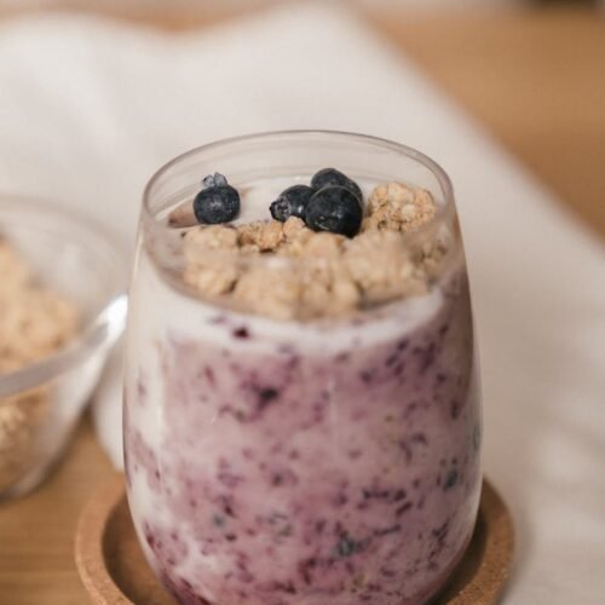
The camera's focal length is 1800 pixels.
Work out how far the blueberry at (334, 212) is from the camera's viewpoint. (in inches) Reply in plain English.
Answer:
The camera is separated from the blueberry at (334, 212) by 15.2 inches.
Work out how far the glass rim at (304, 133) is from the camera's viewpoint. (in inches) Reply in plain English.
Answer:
The camera is separated from the glass rim at (304, 133) by 16.6 inches.
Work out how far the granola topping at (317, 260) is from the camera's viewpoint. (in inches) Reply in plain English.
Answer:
The camera is separated from the granola topping at (317, 260) by 14.3 inches.
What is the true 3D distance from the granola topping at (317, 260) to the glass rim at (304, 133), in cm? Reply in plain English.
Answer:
The direct distance between the granola topping at (317, 260) and the glass rim at (304, 133) works out to 6.4 centimetres.
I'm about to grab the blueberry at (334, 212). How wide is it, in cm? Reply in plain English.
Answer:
The estimated width of the blueberry at (334, 212) is 1.2 centimetres.
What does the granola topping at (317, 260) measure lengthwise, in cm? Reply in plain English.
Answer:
Measured end to end, the granola topping at (317, 260) is approximately 5.4 centimetres.
